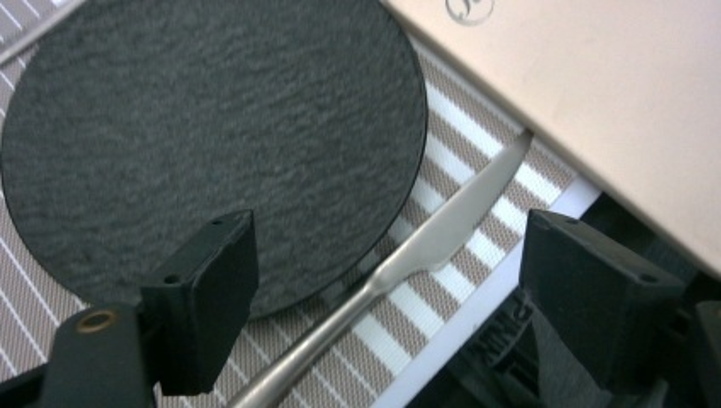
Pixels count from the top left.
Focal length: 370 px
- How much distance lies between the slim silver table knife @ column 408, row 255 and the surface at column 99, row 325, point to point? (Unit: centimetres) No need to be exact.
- Around 14cm.
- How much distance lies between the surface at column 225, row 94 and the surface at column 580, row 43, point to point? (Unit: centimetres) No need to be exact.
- Around 21cm.
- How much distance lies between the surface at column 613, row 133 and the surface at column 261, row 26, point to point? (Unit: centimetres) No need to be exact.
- Around 20cm.
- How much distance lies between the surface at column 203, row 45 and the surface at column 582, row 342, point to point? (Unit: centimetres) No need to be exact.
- Around 23cm.
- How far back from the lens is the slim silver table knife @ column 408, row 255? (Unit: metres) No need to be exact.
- Roughly 0.18m.
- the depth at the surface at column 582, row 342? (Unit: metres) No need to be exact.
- It's about 0.08m away.
